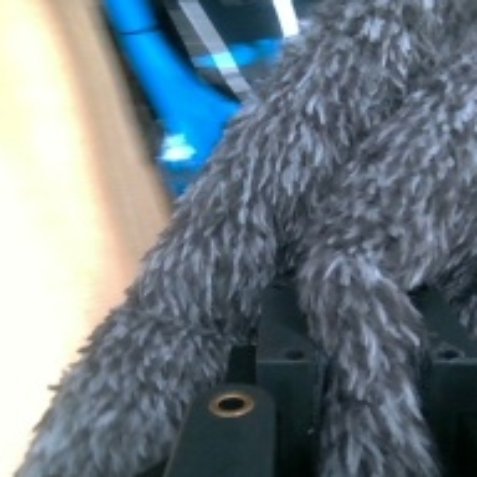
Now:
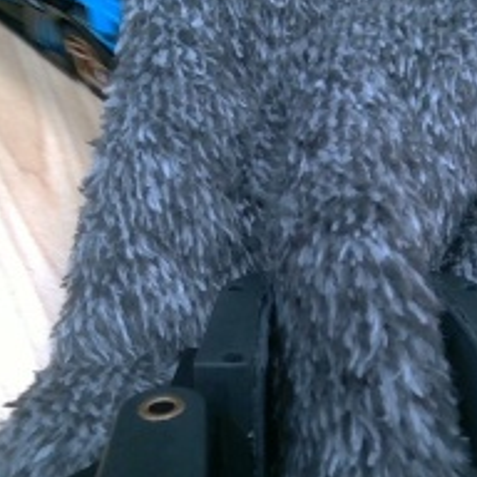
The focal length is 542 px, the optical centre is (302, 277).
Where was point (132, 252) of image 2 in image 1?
moved
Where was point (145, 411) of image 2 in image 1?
on the gripper
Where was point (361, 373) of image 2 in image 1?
moved
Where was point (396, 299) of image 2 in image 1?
moved
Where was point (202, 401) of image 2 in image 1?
on the gripper
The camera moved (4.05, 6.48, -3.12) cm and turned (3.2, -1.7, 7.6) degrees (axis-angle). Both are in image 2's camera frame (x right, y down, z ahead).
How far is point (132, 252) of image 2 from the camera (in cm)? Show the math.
Match in image 1: it moved, so can't triangulate
Depth ≈ 9.2 cm
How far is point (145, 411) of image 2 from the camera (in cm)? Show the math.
Match in image 1: it moves with the camera, so can't triangulate
Depth ≈ 6.3 cm
